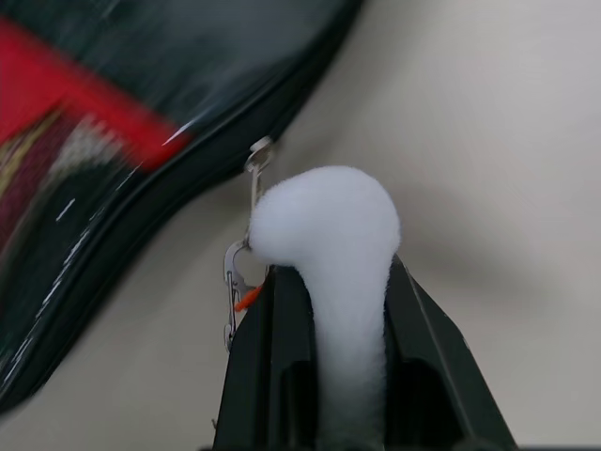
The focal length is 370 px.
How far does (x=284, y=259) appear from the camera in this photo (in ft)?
0.241

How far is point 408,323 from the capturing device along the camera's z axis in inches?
2.43

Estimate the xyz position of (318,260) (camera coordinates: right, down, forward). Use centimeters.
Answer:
(0.4, 0.6, 6.8)

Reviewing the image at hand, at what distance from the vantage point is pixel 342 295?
0.212 ft

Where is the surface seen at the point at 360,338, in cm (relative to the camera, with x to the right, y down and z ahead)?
(1.1, 1.9, 6.2)

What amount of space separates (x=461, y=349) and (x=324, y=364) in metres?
0.023

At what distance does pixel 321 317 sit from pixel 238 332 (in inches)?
0.59

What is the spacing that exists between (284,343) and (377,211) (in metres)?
0.030

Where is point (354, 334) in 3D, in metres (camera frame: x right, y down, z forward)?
(0.010, 0.018, 0.063)

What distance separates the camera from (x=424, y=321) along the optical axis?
2.45 inches

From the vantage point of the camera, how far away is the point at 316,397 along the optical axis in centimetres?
6.3

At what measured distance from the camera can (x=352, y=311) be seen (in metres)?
0.063

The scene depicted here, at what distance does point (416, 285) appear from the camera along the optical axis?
72 millimetres

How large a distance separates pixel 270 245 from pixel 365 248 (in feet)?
0.062

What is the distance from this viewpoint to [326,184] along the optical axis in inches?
2.87

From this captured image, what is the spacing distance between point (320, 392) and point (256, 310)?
1.8 centimetres

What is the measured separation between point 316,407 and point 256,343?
1.5cm

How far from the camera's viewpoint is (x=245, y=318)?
6.8 centimetres
